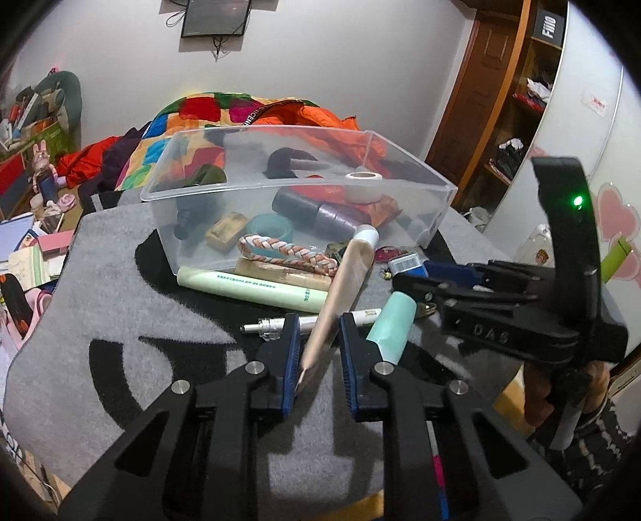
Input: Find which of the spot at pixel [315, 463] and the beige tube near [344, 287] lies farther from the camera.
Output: the beige tube near [344, 287]
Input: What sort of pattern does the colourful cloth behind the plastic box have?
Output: It has a patchwork of bright, multicoloured squares.
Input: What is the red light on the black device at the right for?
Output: The light is green, not red; its purpose isn't clear.
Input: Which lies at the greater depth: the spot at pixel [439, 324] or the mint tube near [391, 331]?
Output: the spot at pixel [439, 324]
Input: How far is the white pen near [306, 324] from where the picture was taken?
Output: approx. 5.9 inches
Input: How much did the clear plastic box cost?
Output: Can't tell from the photo.
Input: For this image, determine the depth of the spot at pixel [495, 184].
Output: approx. 51.0 inches
